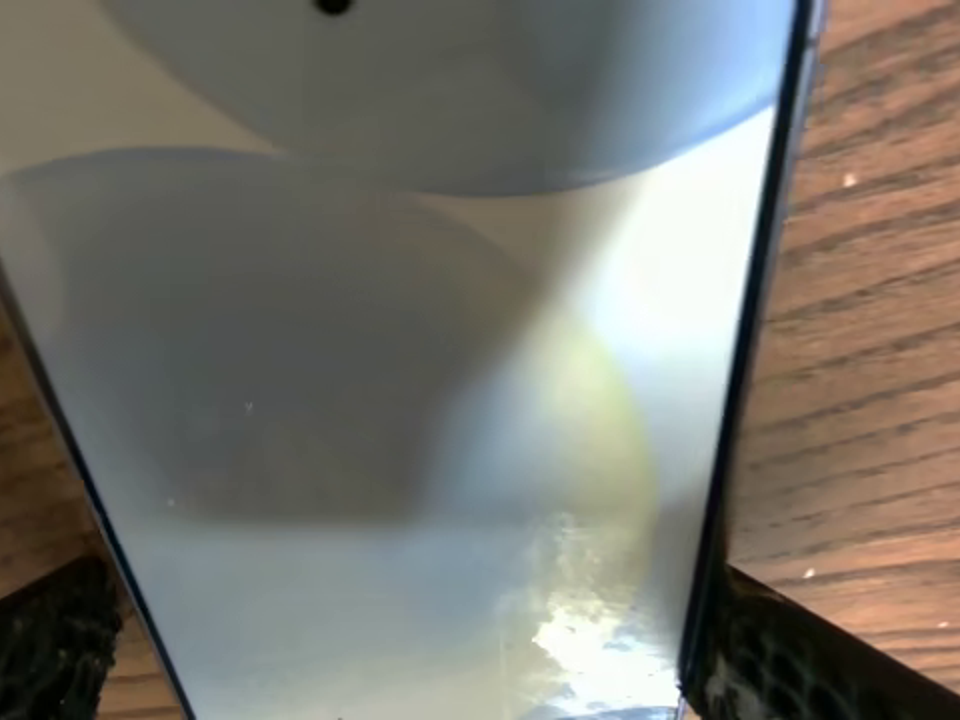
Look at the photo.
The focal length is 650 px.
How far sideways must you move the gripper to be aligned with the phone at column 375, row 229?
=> 2 millimetres left
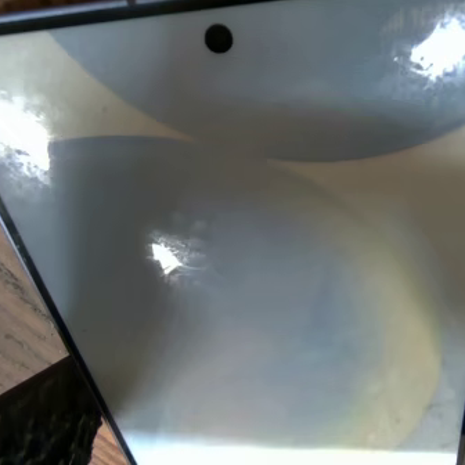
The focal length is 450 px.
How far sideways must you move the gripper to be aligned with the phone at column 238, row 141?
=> 6 millimetres left
